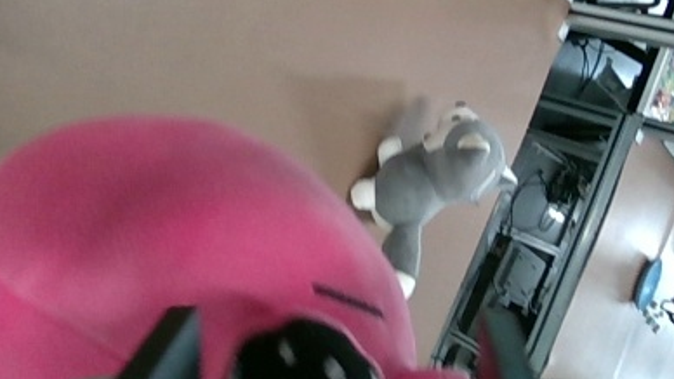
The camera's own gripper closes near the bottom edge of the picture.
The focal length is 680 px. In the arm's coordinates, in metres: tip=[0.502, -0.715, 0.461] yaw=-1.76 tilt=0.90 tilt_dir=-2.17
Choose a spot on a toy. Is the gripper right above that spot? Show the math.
Toy: at (115, 221)
Going straight down, the gripper lands at: (238, 298)
Error right in the picture ≈ -0.016 m
Error up in the picture ≈ 0.021 m
Picture right, in the arm's axes = (cos(yaw), sin(yaw)) = (cos(-1.76), sin(-1.76)) = (-0.188, -0.982)
Picture up, in the arm's axes = (-sin(yaw), cos(yaw)) = (0.982, -0.188)
Move = error right × picture right + error up × picture up = -0.016 × (-0.188, -0.982) + 0.021 × (0.982, -0.188) = (0.024, 0.012) m
Goal = tip + move = (0.502, -0.715) + (0.024, 0.012) = (0.526, -0.703) m
Length of the move = √(0.024² + 0.012²) = 0.027 m
Lined up (within 0.02 m)? 0.027 ≥ 0.02, so no
